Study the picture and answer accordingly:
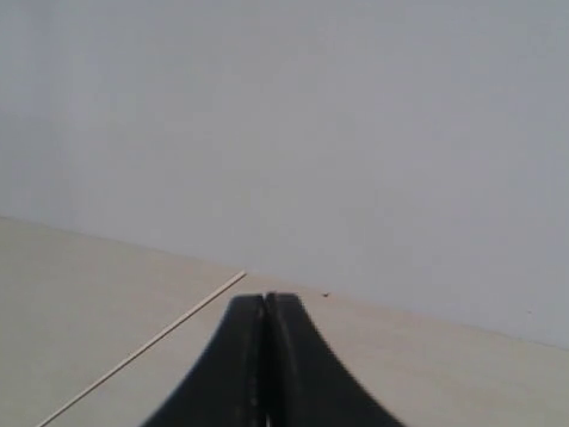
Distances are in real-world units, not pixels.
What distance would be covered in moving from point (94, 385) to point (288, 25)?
1.254 ft

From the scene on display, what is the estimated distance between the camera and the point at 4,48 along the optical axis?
0.745m

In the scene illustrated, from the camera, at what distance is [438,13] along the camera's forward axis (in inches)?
20.74

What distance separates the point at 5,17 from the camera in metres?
0.726

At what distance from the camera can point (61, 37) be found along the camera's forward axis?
0.704 m

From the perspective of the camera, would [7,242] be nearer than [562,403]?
No

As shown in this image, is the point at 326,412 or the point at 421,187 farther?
the point at 421,187

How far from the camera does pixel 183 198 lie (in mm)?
725

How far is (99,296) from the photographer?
2.147ft

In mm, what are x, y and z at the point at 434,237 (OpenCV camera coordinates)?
(153, 24, 611)

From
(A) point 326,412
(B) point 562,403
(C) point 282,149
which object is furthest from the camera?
(C) point 282,149

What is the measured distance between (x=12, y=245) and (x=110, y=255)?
14.2 cm

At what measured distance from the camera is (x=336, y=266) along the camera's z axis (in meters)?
0.672

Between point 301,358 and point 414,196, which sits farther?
point 414,196

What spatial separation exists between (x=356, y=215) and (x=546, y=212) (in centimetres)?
18.3

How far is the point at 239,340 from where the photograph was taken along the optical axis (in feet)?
0.315

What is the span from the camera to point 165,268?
737 millimetres

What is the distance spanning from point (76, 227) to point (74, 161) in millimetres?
99

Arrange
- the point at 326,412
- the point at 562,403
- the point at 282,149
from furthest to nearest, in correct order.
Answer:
the point at 282,149 > the point at 562,403 > the point at 326,412

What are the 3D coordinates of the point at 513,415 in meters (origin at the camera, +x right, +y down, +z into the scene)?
(0.183, 0.161, 0.494)

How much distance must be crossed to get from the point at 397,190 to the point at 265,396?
52.3cm

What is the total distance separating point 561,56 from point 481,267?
214 millimetres

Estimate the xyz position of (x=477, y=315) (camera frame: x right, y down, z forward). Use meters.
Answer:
(0.198, 0.104, 0.623)
